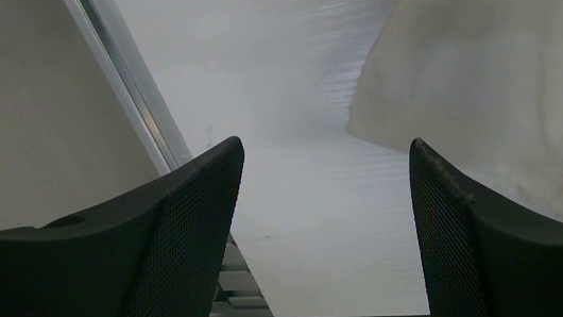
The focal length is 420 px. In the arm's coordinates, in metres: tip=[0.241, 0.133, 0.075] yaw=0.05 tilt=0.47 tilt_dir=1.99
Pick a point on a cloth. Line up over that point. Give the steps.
Cloth: pixel (532, 24)
Spot straight below the gripper: (353, 77)
Offset right in the image ≈ 0.079 m
Offset up in the image ≈ 0.031 m
Image right, in the arm's axes = (cos(yaw), sin(yaw)) = (cos(0.05), sin(0.05)) = (0.999, 0.050)
Image up, in the arm's axes = (-sin(yaw), cos(yaw)) = (-0.050, 0.999)
Move = offset right * image right + offset up * image up = 0.079 * (0.999, 0.050) + 0.031 * (-0.050, 0.999) = (0.077, 0.035) m
New position = tip + move = (0.241, 0.133) + (0.077, 0.035) = (0.318, 0.168) m
Distance to move = sqrt(0.077^2 + 0.035^2) = 0.085 m
Lined up before moving (within 0.02 m)? 0.085 >= 0.02, so no
